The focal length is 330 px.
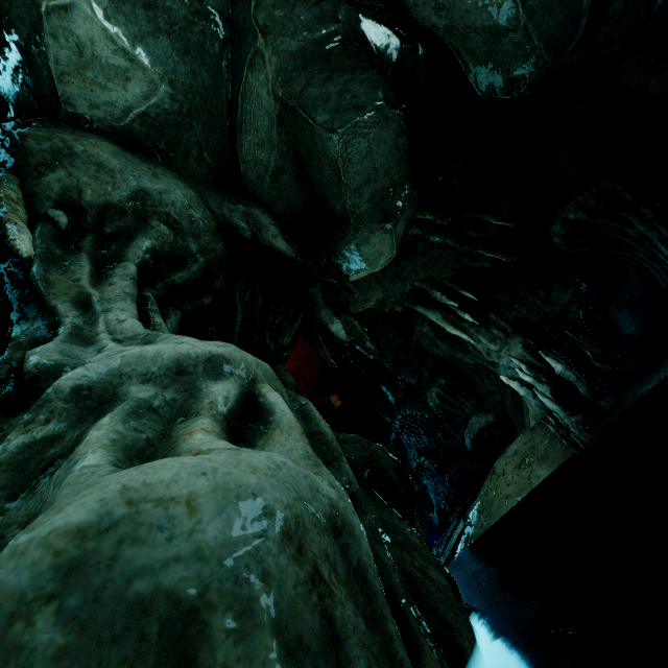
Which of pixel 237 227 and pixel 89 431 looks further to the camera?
pixel 237 227

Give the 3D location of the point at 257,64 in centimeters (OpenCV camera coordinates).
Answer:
(-90, -316, 391)

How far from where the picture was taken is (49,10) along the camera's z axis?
2.72 m

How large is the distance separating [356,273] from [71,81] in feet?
15.4

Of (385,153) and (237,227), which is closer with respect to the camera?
(237,227)

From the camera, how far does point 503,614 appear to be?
10.7 feet

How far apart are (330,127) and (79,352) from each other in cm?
391

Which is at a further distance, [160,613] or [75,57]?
[75,57]

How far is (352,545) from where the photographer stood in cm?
116

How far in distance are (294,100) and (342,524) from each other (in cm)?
475

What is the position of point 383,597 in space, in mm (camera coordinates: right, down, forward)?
(165, 878, 1112)

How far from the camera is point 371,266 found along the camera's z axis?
644cm

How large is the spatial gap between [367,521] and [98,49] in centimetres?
437

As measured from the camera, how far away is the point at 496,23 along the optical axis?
11.5 ft

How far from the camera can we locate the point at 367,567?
44.9 inches

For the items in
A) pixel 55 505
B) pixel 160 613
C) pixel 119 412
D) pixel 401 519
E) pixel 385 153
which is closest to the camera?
pixel 160 613

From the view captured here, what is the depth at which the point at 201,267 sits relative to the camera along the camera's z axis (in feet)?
12.2

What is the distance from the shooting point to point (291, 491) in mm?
1076

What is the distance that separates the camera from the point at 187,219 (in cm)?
354

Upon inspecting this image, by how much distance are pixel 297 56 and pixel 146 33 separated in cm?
171

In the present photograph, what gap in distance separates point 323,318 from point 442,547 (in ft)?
31.3

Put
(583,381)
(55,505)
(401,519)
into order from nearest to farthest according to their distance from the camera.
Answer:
(55,505)
(401,519)
(583,381)

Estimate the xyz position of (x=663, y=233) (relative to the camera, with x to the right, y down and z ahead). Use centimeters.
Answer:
(546, -167, 554)
